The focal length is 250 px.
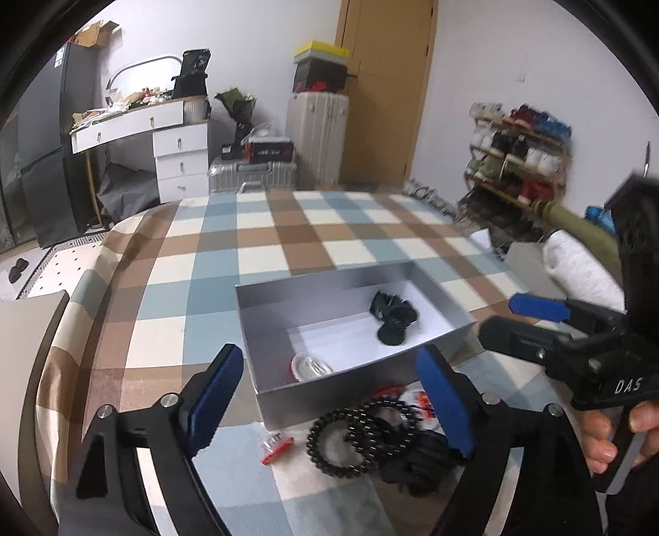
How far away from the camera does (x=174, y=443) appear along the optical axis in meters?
0.047

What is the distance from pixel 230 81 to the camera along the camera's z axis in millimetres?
1241

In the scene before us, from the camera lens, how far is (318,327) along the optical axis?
24.6cm

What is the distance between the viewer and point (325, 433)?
0.543 ft

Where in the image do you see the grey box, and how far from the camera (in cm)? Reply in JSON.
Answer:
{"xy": [264, 330], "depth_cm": 22.4}

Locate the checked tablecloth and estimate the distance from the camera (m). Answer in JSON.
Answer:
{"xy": [288, 231], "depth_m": 0.402}

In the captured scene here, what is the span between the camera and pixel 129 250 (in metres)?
0.294

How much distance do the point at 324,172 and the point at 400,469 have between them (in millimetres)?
1572

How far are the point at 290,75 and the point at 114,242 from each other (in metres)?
1.758

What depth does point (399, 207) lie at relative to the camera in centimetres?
56.7

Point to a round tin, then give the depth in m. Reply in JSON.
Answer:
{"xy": [309, 367], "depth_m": 0.201}

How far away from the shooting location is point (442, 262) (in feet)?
1.280

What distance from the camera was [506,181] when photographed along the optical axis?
114.9cm

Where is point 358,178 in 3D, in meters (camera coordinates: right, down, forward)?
(0.255, -0.910, 2.097)

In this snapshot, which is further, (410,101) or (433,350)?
(410,101)

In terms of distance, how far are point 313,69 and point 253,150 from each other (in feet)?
2.211

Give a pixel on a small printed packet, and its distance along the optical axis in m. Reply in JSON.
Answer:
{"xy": [420, 406], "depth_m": 0.182}

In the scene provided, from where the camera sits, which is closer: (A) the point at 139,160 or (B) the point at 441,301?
(B) the point at 441,301

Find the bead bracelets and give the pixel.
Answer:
(354, 441)

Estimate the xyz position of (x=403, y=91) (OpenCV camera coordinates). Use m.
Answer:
(0.632, -1.633, 1.665)

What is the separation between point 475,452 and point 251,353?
194mm

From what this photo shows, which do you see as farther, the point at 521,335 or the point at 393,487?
the point at 393,487
